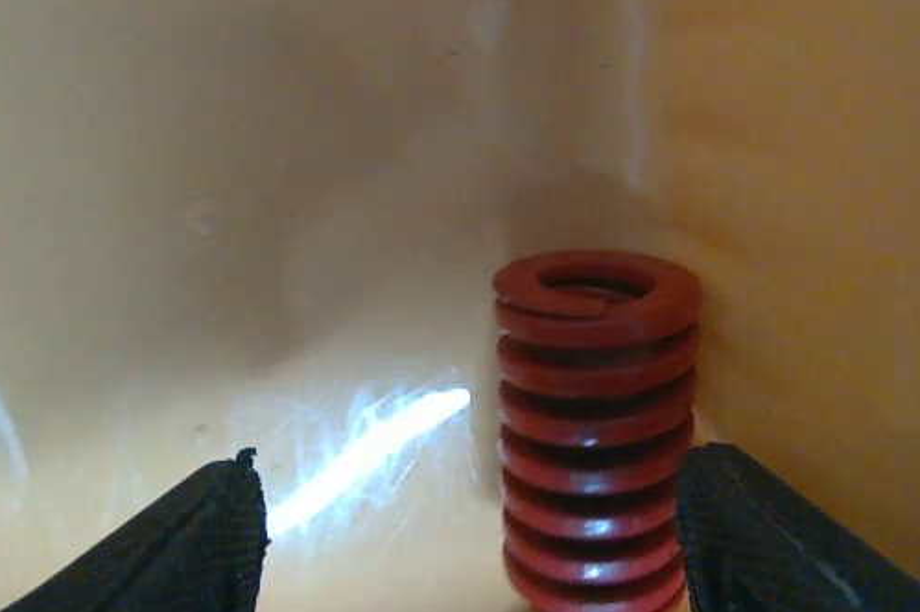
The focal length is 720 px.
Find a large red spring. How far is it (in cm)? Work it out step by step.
Pixel: (596, 347)
Endpoints: (502, 441), (690, 441)
Size in pixels = 690 - 502 = 188 px
Actual size ≈ 2.7 cm
Distance = focal length × actual size / size in pixels = 720 × 2.7 / 188 = 10.3 cm
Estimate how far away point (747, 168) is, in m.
0.10
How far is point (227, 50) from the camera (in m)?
0.11
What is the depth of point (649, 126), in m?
0.12
